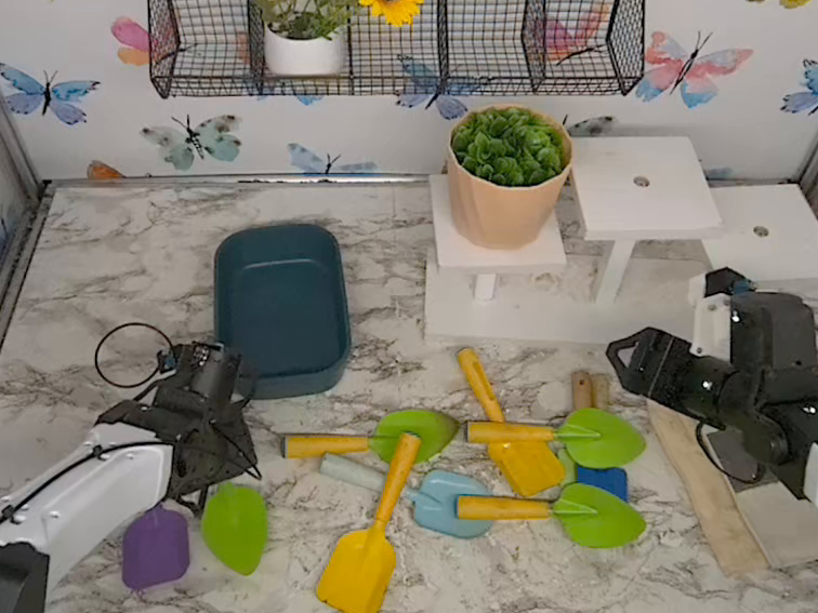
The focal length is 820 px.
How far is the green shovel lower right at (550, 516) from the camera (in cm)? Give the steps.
Edge pixels: (458, 516), (641, 516)
True span ~ 20.9 cm
Span in pixels = 641 - 458 = 183 px
Distance from the camera = focal length * true span / span in pixels = 820 * 20.9 / 183 = 93.7 cm
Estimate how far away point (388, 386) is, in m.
1.015
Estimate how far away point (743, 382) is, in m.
0.714
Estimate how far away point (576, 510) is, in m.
0.891
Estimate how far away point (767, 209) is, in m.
0.984
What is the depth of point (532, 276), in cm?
110.7
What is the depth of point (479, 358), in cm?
104.2
